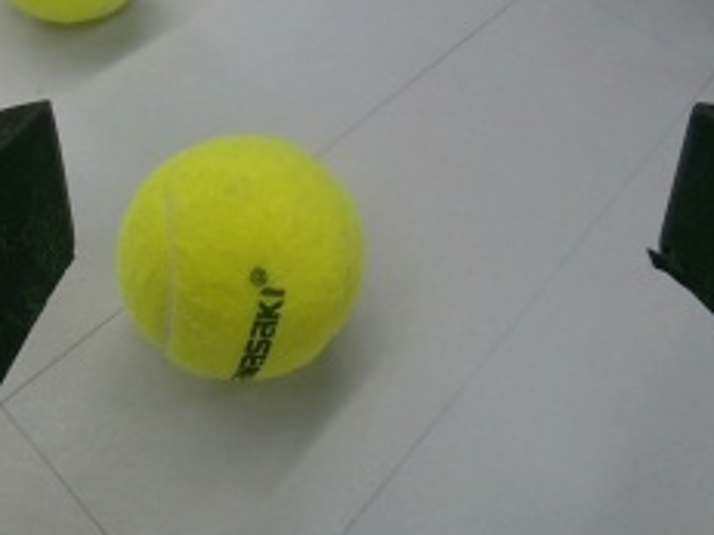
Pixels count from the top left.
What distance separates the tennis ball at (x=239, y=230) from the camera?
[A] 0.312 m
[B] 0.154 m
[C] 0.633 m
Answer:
B
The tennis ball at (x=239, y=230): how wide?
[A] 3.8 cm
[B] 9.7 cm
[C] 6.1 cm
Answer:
C
